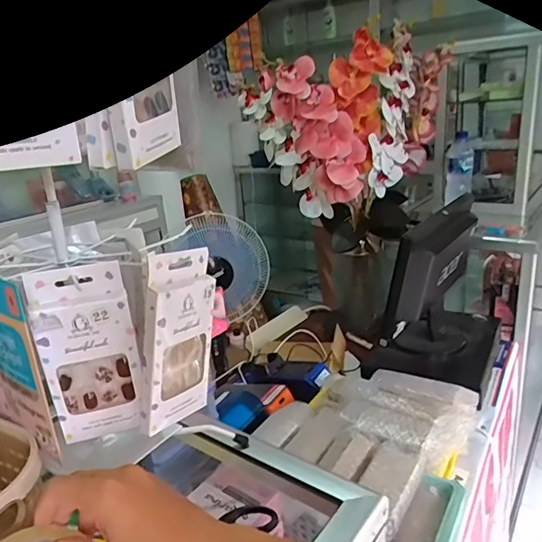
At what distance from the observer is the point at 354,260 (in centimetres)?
117.4

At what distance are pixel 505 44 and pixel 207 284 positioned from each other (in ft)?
3.682

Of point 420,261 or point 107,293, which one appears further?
point 420,261

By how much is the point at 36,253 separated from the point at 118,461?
20.9 cm

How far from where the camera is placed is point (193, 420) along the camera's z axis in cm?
54.5

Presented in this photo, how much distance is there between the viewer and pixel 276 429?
2.373 feet

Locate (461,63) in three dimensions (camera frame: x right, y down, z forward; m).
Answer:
(0.545, -0.593, 1.384)

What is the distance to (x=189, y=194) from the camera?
251.1cm

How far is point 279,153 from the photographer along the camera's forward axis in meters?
1.155

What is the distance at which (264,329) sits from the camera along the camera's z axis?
1.229 metres

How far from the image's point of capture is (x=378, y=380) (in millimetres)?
815

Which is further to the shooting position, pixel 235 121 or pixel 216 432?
pixel 235 121

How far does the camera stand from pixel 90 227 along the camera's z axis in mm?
455

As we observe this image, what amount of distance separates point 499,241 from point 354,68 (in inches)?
19.17

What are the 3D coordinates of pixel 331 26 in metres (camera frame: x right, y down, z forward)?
(0.333, -1.337, 2.651)

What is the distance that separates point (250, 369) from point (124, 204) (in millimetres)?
1382

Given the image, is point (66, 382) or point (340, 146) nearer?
point (66, 382)

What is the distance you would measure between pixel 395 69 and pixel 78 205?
166.2 cm

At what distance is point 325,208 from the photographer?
113.5 cm

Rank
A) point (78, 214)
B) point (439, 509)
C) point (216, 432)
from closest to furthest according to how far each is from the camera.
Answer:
point (216, 432)
point (439, 509)
point (78, 214)

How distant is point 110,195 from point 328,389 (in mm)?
1704

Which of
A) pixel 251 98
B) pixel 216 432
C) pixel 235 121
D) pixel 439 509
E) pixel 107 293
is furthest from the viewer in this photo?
pixel 235 121

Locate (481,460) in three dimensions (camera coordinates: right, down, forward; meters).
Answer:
(0.346, 0.311, 0.793)
